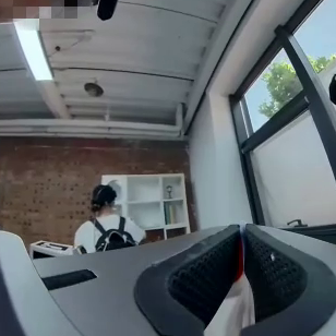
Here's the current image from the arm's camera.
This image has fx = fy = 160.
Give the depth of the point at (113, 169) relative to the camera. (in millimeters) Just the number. 2477
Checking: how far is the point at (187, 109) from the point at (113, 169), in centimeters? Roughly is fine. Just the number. 131
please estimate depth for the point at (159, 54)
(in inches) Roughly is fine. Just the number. 61
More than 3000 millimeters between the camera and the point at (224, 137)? no
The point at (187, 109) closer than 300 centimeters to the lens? yes
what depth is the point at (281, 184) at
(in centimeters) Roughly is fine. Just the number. 99
